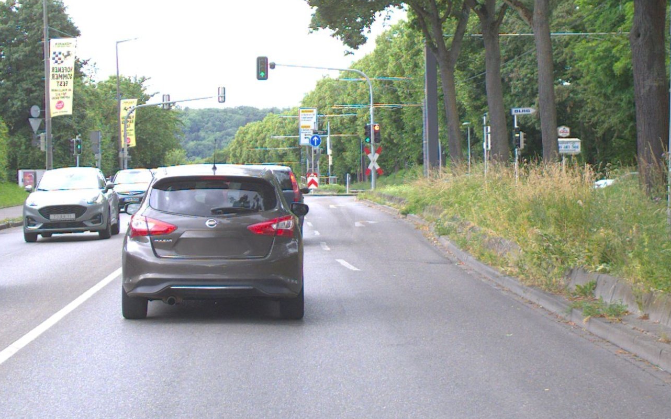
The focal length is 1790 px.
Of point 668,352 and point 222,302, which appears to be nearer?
point 668,352

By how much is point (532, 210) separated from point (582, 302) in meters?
8.98

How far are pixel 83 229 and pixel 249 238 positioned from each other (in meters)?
21.7

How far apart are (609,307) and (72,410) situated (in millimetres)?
7531

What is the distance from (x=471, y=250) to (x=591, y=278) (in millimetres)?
10101

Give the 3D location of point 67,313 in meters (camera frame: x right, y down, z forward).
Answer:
(-2.75, 1.06, 18.34)

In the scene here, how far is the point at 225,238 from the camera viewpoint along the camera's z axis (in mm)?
16451

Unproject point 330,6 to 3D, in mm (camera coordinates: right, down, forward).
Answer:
(-136, -5185, 46007)

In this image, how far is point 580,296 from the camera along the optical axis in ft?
63.1

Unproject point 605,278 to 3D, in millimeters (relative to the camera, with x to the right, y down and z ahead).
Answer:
(2866, 727, 19201)

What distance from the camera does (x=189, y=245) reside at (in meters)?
16.5

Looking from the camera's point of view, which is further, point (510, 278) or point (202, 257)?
point (510, 278)

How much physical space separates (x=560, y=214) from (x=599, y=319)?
7.37m

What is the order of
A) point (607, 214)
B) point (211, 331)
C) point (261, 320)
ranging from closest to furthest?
point (211, 331), point (261, 320), point (607, 214)

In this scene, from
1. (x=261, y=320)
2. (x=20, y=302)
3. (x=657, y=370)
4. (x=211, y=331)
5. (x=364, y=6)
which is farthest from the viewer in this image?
(x=364, y=6)

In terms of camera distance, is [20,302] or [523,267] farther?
[523,267]

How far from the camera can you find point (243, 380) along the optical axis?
12.8 metres

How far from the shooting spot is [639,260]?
18.2 metres

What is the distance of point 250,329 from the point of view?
16519 mm

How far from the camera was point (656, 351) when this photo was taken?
1416 cm

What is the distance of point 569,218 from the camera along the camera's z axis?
2067cm

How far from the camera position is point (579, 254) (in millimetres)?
20610

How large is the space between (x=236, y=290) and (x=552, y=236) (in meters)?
5.69
